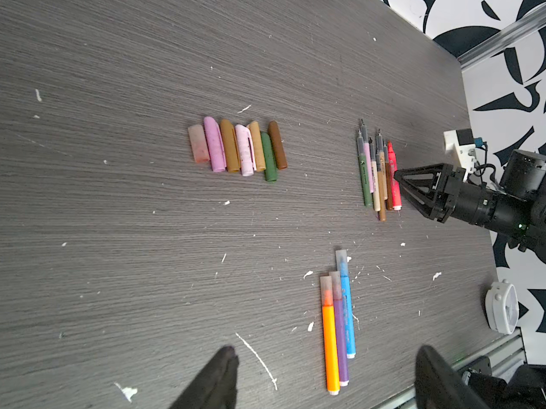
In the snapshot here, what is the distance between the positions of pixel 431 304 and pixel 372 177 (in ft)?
0.82

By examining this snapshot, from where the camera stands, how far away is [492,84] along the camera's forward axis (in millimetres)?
732

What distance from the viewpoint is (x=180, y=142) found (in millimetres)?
332

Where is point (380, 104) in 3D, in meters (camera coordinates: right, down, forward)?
(0.210, -0.182, 0.527)

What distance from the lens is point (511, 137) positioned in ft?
2.25

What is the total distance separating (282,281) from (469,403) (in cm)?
30.2

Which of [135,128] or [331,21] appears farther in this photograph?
[331,21]

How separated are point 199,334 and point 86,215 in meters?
0.14

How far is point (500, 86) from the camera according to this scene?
2.343 feet

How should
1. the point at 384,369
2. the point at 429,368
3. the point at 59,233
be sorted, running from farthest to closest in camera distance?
the point at 384,369 → the point at 59,233 → the point at 429,368

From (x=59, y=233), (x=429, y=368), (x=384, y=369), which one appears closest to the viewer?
(x=429, y=368)

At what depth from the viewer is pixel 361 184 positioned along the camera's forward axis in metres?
0.46

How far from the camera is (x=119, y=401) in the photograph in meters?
0.27

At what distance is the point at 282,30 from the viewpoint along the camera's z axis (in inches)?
17.05

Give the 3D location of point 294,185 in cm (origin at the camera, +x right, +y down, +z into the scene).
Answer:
(3.3, -2.5, 39.3)

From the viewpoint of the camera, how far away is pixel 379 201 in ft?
1.51

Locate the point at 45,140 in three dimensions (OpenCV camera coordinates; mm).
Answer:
(-186, -51, 280)

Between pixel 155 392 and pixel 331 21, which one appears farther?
pixel 331 21

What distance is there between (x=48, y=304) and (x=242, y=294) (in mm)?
160

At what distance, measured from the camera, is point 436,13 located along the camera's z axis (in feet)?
2.18

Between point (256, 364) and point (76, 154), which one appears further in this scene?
point (256, 364)

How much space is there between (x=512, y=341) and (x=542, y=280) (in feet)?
0.53

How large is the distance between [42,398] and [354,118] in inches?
18.65
